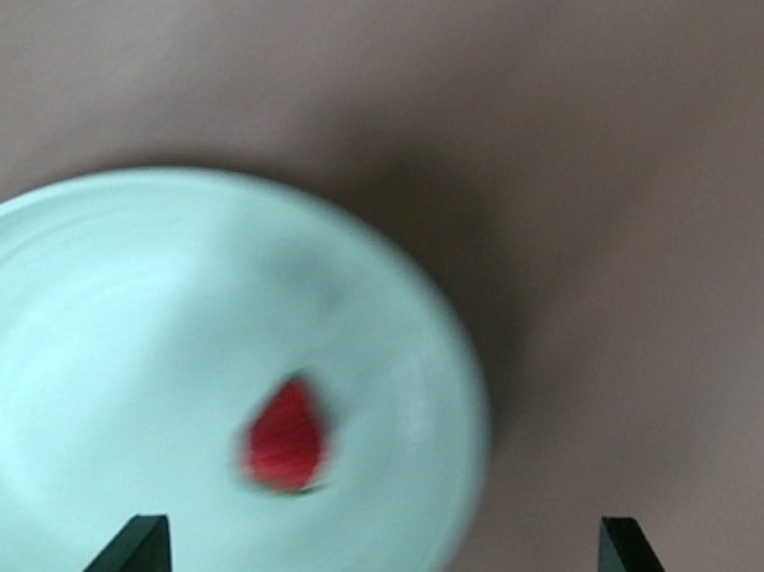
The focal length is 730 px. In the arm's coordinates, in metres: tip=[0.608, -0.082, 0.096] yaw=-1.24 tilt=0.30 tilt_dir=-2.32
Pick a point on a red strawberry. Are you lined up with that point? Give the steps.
Red strawberry: pixel (284, 445)
Going straight down, the gripper lands at: (364, 348)
Error right in the image ≈ -0.029 m
Error up in the image ≈ -0.025 m
Image right, in the arm's axes = (cos(yaw), sin(yaw)) = (cos(-1.24), sin(-1.24)) = (0.325, -0.946)
Image up, in the arm's axes = (-sin(yaw), cos(yaw)) = (0.946, 0.325)
Move = error right * image right + error up * image up = -0.029 * (0.325, -0.946) + (-0.025) * (0.946, 0.325) = (-0.033, 0.019) m
Target = tip + move = (0.608, -0.082) + (-0.033, 0.019) = (0.575, -0.063) m
Distance to move = sqrt((-0.033)^2 + 0.019^2) = 0.038 m
Lined up (within 0.02 m)? 0.038 >= 0.02, so no
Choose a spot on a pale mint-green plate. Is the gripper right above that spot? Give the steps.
Pale mint-green plate: pixel (56, 380)
Going straight down, the gripper lands at: (364, 348)
Error right in the image ≈ -0.102 m
Error up in the image ≈ -0.002 m
Image right, in the arm's axes = (cos(yaw), sin(yaw)) = (cos(-1.24), sin(-1.24)) = (0.325, -0.946)
Image up, in the arm's axes = (-sin(yaw), cos(yaw)) = (0.946, 0.325)
Move = error right * image right + error up * image up = -0.102 * (0.325, -0.946) + (-0.002) * (0.946, 0.325) = (-0.035, 0.096) m
Target = tip + move = (0.608, -0.082) + (-0.035, 0.096) = (0.573, 0.014) m
Distance to move = sqrt((-0.035)^2 + 0.096^2) = 0.102 m
Lined up (within 0.02 m)? 0.102 >= 0.02, so no
